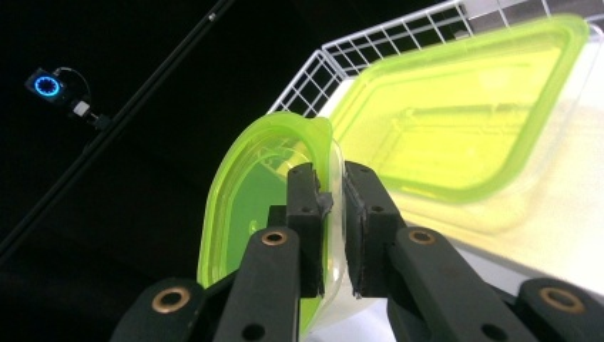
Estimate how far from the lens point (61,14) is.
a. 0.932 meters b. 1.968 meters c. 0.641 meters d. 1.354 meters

a

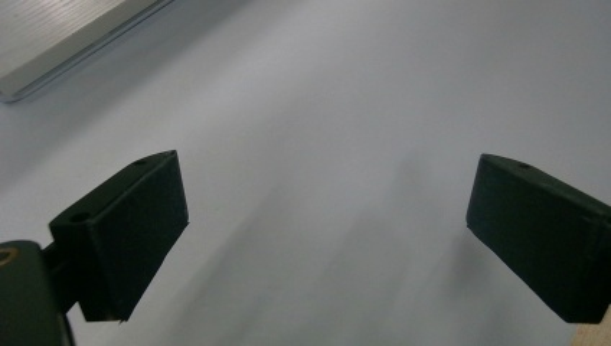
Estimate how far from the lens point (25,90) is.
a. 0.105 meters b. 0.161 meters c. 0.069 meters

b

